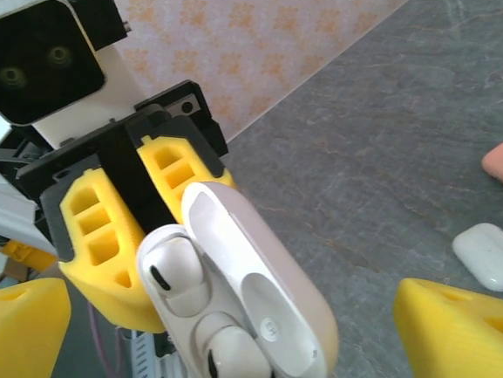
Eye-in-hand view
- will need to grip the white earbud located at (173, 268), how wide is it
In millimetres, please.
- 13 mm.
- What is the longest measurement of the white earbud located at (173, 268), in millimetres?
- 21 mm.
- Find the distance between the white earbud located at (173, 268) and the white case located at (260, 285). In millimetres, please.
- 24 mm.
- Camera-to-white case located at (260, 285) range, in millimetres?
- 86 mm.
